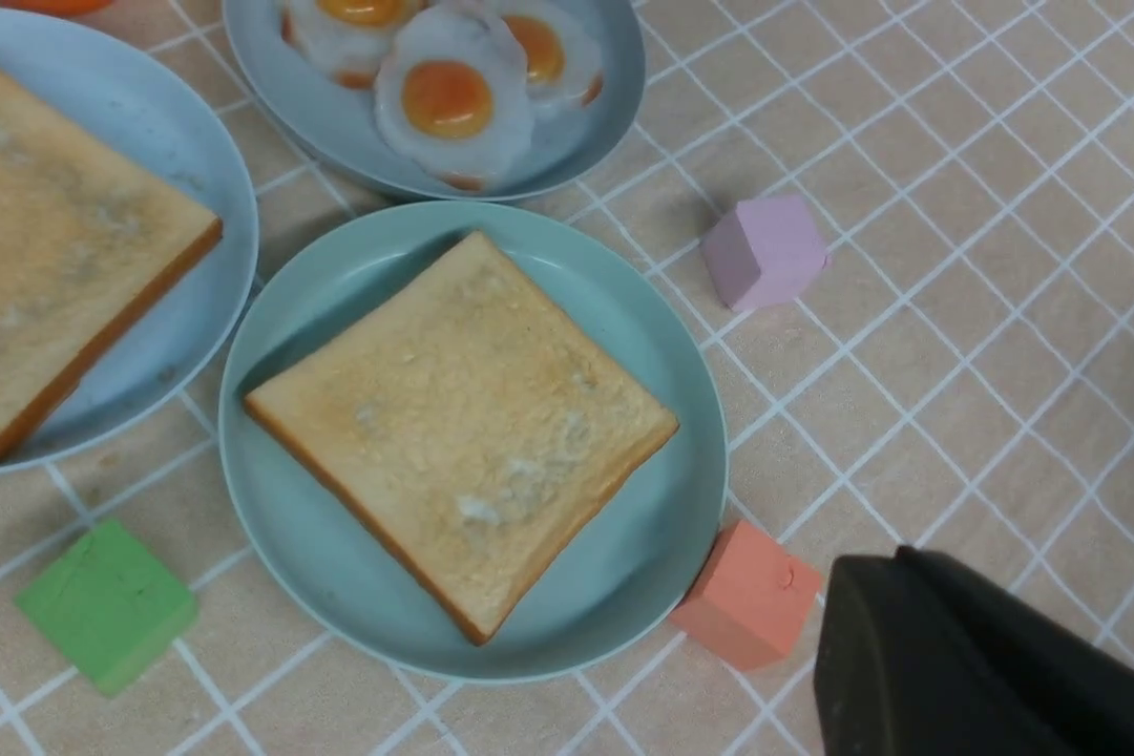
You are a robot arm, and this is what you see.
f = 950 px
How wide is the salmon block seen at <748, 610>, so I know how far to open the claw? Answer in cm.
3.9 centimeters.
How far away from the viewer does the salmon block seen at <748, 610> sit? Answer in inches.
12.6 inches.
